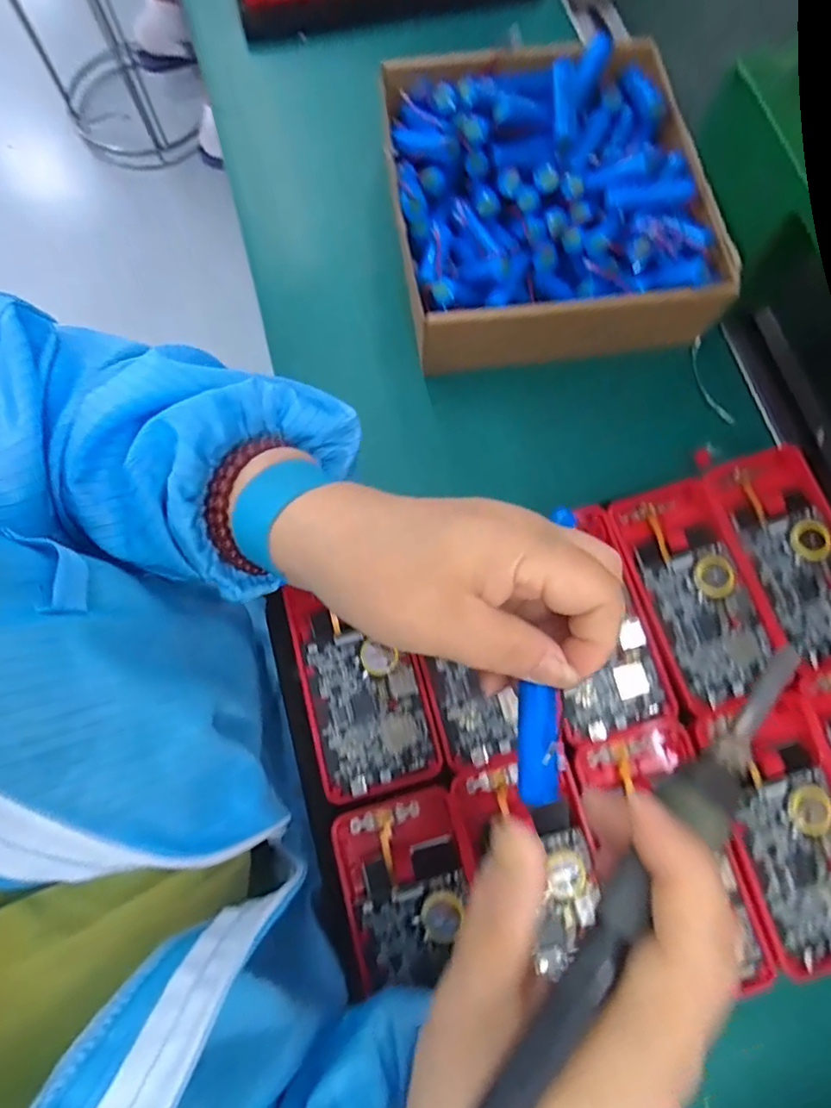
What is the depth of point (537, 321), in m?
0.334
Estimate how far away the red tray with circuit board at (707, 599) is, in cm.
31.5
